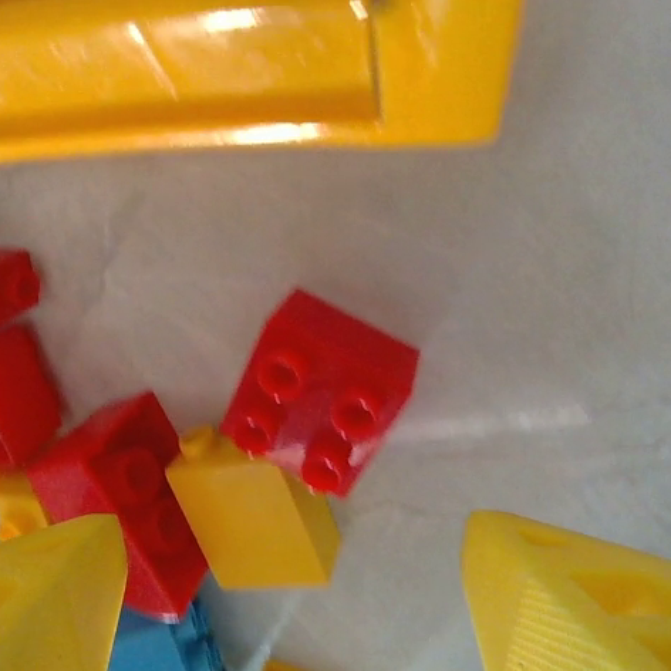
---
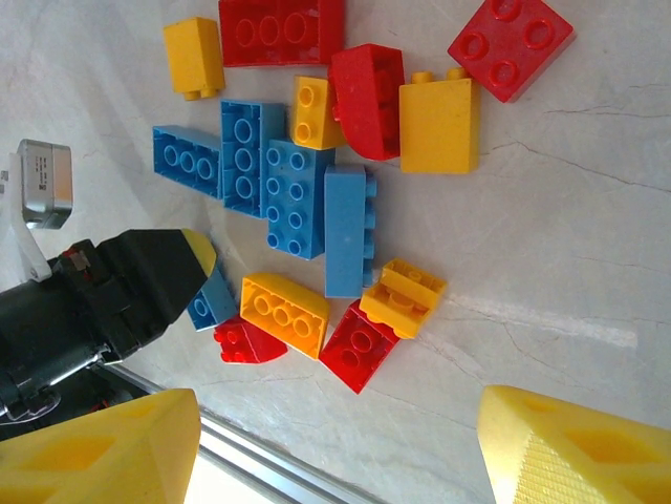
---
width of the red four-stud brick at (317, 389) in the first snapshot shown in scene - 3.0 cm
